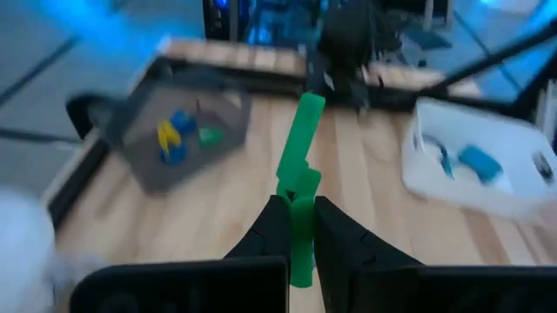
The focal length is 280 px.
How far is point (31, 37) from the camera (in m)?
2.16
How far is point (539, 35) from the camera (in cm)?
44.8
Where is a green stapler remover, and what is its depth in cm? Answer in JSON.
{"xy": [298, 188], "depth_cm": 10.3}
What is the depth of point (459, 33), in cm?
302.5
